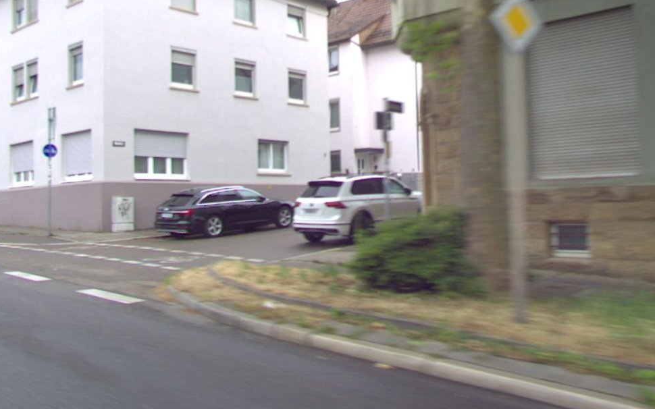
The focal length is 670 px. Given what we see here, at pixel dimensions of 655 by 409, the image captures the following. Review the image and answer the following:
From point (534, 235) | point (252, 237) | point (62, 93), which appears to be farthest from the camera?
point (62, 93)

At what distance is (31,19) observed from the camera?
26094 mm

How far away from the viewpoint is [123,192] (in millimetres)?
22353

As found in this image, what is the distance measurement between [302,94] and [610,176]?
66.1 feet

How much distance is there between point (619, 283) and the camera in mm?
10315

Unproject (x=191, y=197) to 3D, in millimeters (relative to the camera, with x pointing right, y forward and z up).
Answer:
(-3979, 20128, 214)

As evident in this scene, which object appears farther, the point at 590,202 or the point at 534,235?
the point at 590,202

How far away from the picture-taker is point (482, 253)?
644cm

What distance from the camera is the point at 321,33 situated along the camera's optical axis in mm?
29364

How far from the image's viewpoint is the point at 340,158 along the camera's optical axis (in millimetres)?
35859

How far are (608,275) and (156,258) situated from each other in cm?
939

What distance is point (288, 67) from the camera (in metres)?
27.9

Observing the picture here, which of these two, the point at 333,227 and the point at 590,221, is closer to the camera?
the point at 590,221

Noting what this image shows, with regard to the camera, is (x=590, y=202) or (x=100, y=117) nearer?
(x=590, y=202)

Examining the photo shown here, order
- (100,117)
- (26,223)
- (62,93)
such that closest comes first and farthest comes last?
1. (100,117)
2. (62,93)
3. (26,223)

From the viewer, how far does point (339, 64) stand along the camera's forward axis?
35.8m

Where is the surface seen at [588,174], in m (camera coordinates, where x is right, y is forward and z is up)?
(4.38, 11.05, 0.48)

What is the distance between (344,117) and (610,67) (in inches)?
999

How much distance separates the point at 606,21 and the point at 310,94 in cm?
1883

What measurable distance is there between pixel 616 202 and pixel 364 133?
84.9ft

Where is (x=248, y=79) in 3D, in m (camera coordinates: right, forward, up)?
(-3.34, 28.70, 5.19)

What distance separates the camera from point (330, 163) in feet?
97.0

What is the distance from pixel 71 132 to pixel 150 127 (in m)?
2.73
